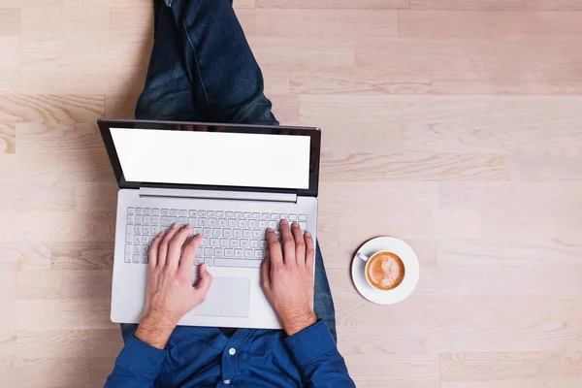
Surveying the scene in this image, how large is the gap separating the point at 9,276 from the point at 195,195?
22.5 inches

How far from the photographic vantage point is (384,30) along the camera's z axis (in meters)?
1.24

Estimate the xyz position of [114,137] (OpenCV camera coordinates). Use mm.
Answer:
(-321, -103, 899)

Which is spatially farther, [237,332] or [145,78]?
[145,78]

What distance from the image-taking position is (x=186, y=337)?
1.05m

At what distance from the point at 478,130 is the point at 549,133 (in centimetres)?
18

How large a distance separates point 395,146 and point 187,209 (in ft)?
1.78

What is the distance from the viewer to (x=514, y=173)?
124 centimetres

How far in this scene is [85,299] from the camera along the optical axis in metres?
1.21

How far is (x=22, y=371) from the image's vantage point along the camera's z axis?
1.21m

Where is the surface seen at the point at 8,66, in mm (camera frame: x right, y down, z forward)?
(-699, -315, 1220)

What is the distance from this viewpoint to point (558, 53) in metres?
1.25

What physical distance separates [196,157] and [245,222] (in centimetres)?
17

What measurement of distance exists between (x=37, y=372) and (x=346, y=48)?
1107 millimetres

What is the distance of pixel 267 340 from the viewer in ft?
3.41

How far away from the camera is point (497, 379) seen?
1.24m

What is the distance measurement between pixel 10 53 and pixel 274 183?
0.77 metres

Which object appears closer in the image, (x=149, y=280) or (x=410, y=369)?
(x=149, y=280)

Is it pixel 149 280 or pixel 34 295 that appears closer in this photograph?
pixel 149 280

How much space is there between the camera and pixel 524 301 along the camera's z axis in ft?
4.06

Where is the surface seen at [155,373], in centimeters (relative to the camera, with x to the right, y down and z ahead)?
(-27, 36, 98)
